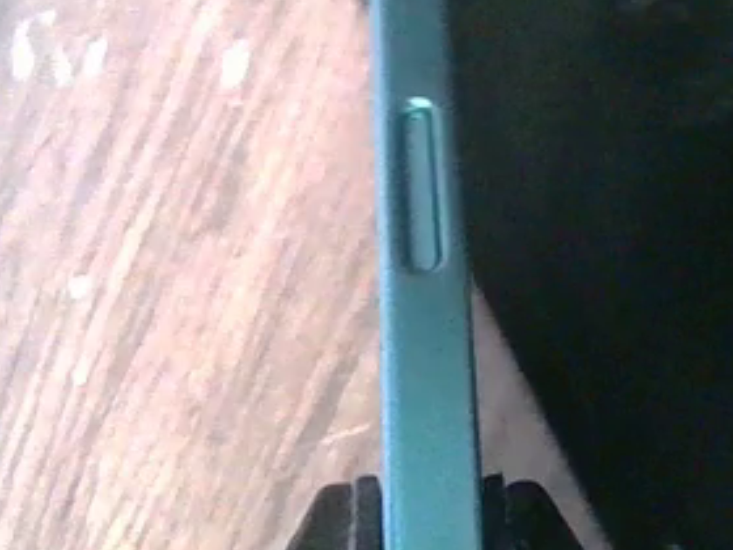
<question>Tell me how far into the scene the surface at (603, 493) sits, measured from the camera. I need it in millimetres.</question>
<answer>~146 mm</answer>
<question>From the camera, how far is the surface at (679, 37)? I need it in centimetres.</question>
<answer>~10.4 cm</answer>
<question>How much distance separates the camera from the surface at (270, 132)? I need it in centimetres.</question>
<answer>~22.3 cm</answer>
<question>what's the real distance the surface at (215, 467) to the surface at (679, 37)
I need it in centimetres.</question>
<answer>~15.1 cm</answer>
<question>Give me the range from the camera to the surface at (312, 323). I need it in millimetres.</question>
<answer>~207 mm</answer>
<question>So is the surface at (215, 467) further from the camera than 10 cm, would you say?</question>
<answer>Yes</answer>
